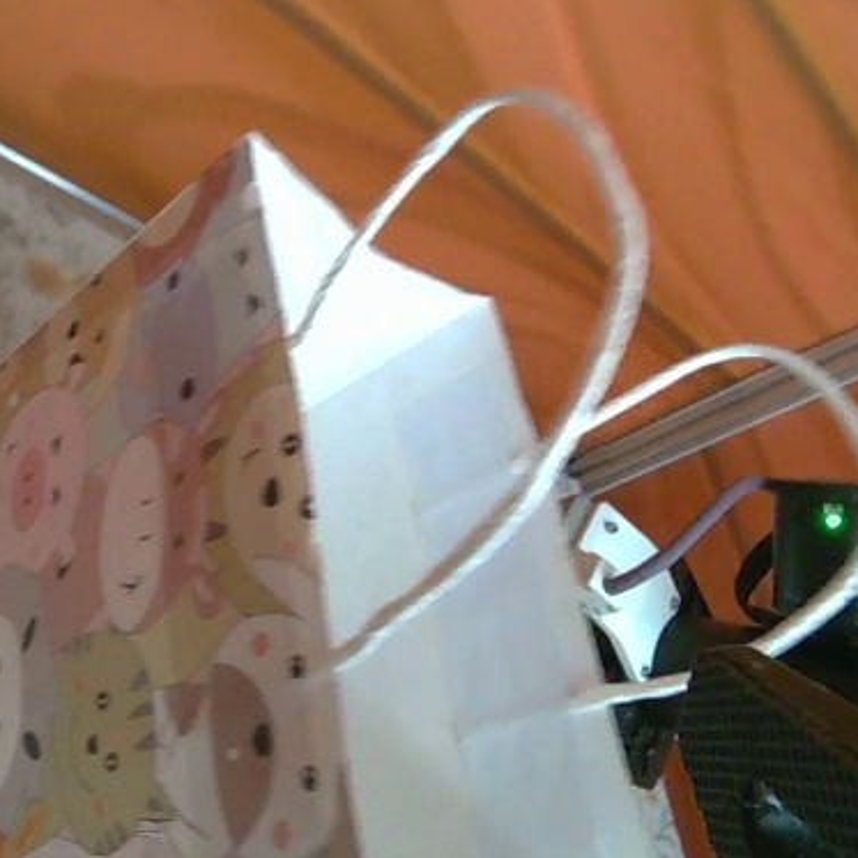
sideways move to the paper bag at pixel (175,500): Left by 3.6 centimeters
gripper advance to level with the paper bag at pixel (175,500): 11.2 centimeters
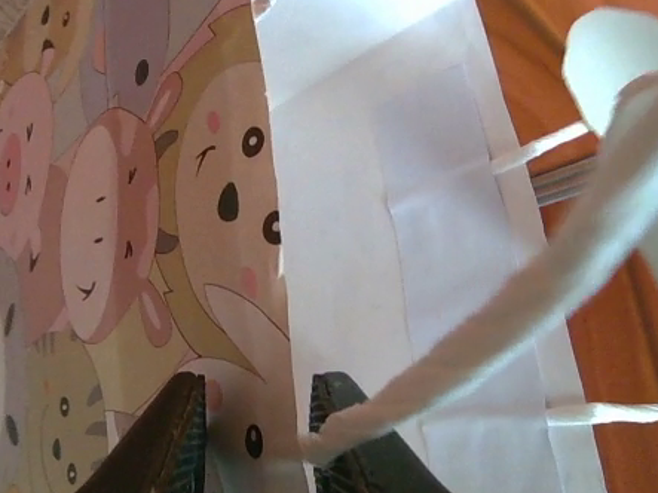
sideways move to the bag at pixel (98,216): Left by 3.9 centimeters
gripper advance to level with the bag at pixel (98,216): 5.3 centimeters
